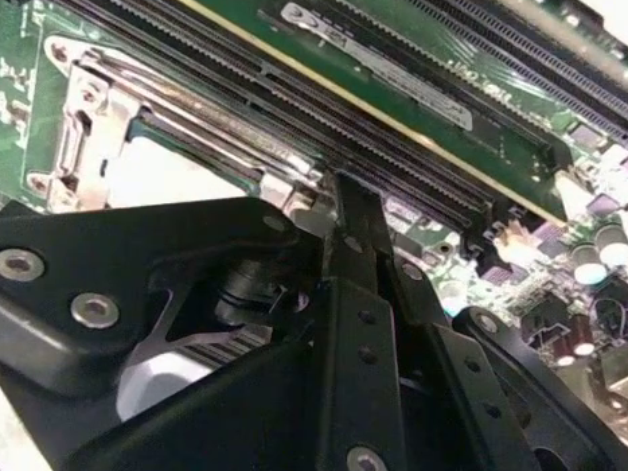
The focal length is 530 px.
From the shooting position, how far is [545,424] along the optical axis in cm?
9.9

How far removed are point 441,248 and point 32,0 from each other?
137 mm

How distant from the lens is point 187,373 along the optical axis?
0.238m

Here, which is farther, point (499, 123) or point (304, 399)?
point (499, 123)

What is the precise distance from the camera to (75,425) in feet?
0.220

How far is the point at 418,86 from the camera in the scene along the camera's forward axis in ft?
0.395

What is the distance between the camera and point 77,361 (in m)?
0.066

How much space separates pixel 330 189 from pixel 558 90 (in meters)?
0.062

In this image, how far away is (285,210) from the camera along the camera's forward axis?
163mm

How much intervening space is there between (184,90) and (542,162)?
0.096 m

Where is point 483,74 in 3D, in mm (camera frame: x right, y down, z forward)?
(42, -39, 130)

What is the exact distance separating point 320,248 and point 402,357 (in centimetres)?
3.2

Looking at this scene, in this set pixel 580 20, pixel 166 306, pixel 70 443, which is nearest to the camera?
pixel 70 443

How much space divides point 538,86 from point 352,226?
5.3 centimetres

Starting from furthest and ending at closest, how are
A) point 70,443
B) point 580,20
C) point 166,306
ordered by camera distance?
point 580,20
point 166,306
point 70,443

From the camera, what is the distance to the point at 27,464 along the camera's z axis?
0.064m

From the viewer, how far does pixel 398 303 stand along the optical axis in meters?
0.111

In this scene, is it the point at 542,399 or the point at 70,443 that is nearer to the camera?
the point at 70,443

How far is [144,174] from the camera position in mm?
164

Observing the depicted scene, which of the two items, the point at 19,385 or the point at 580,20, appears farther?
the point at 580,20

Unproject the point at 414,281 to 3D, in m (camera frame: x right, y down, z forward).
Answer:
(0.023, 0.011, 0.123)

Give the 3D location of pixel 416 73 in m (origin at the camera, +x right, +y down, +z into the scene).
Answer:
(0.024, -0.038, 0.125)
